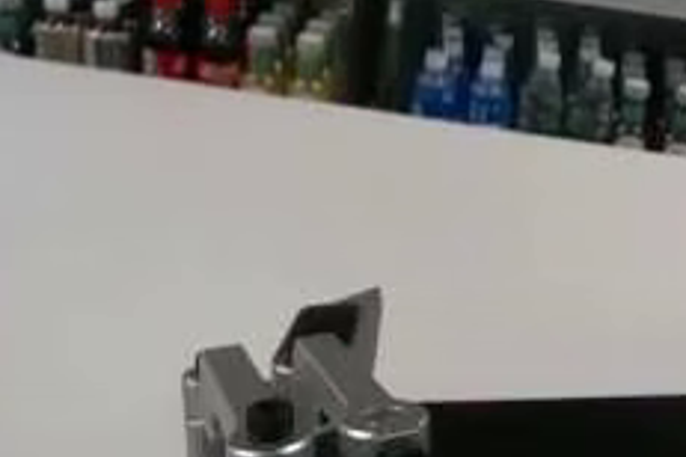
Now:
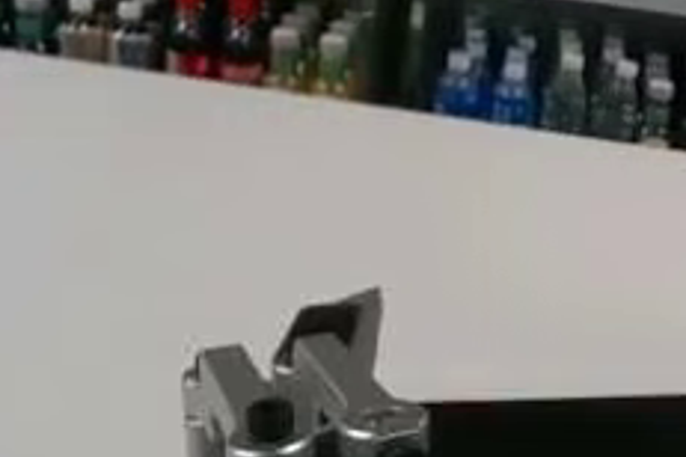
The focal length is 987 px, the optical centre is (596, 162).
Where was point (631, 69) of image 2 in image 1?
[607, 68]
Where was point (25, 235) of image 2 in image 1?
[9, 236]
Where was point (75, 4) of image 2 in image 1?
[51, 2]
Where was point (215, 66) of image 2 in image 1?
[192, 65]
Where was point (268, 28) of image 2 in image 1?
[245, 26]
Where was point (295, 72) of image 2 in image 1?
[272, 71]
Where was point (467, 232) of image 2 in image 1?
[443, 232]
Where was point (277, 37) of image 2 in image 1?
[254, 35]
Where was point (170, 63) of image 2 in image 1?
[147, 62]
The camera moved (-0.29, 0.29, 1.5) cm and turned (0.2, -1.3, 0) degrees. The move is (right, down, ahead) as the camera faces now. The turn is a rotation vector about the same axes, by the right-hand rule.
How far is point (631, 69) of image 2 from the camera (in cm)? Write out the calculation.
In image 1: (607, 68)
Lens distortion: small
With the camera's turn undone = (607, 68) rotated by (-0.2, 1.3, 0) degrees = (629, 71)
Disparity in x = 629 - 631 = -2 px, too small to triangulate
Estimated depth ≈ 145.6 cm
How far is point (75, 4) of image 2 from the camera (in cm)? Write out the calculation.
In image 1: (51, 2)
Lens distortion: small
With the camera's turn undone = (51, 2) rotated by (-0.2, 1.3, 0) degrees = (80, 7)
Disparity in x = 80 - 75 = 5 px, too small to triangulate
Estimated depth ≈ 140.0 cm
